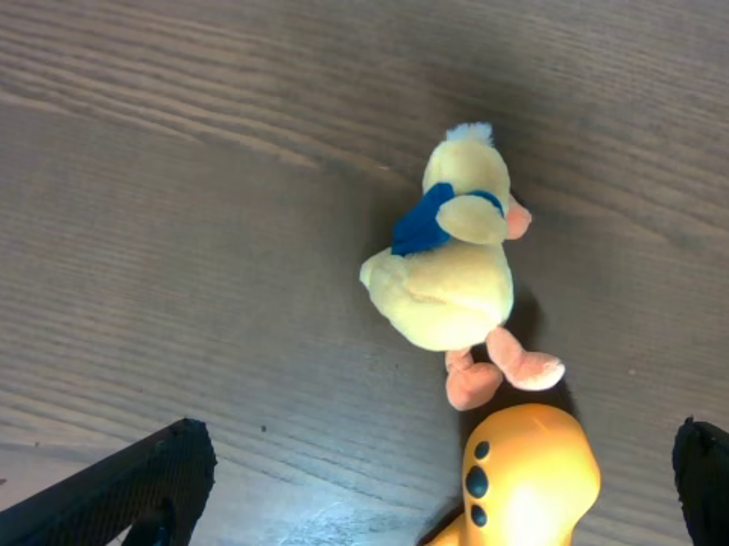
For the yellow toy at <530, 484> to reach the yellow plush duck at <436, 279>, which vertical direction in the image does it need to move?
Up.
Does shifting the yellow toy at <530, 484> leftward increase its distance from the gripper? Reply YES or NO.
NO.
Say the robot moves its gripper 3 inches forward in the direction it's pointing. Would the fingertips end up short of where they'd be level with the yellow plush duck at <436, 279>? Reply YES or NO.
YES.
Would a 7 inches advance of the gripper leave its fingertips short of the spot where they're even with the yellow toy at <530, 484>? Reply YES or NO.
NO.
